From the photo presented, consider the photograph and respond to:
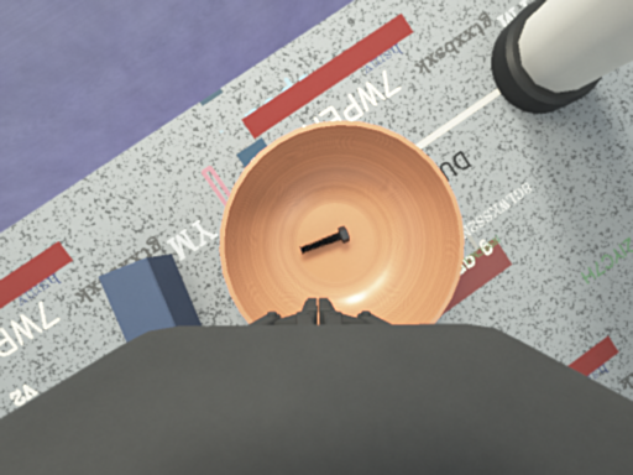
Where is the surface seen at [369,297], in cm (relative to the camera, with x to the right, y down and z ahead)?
(4.4, 5.0, 21.2)

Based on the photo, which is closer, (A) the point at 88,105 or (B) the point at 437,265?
(B) the point at 437,265

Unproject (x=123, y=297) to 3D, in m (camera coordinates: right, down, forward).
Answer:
(-0.135, 0.042, 0.177)

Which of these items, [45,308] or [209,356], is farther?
[45,308]

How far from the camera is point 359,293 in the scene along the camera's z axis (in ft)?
0.706

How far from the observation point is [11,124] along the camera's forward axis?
0.484 m

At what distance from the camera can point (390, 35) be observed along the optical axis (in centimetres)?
22.1

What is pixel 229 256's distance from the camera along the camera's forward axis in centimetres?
17.0

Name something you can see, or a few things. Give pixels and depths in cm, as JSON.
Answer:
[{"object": "bolt", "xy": [328, 240], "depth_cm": 20.7}, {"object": "bowl", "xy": [330, 194], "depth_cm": 21.5}, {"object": "block", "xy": [148, 296], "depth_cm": 17.8}]

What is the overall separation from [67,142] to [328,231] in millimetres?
736

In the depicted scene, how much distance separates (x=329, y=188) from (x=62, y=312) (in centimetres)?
24.5

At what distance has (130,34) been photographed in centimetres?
47.2

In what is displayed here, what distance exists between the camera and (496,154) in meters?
0.228

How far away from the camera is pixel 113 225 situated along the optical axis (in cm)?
21.1

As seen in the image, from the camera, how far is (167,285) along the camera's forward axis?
0.190 metres

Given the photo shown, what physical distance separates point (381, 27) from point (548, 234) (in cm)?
23.8

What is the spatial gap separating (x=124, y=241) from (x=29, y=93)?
507mm
